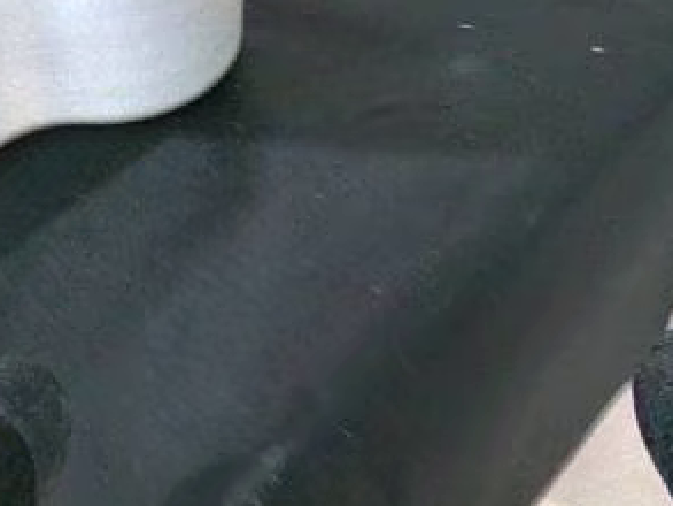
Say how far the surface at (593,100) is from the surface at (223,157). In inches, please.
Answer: About 4 in.
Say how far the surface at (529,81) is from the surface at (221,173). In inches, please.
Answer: About 3 in.
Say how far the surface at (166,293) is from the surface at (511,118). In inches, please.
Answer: About 4 in.
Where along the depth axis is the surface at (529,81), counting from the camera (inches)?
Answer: About 10 in.
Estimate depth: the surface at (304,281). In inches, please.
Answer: About 8 in.
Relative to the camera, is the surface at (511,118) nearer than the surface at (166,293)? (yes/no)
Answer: No.
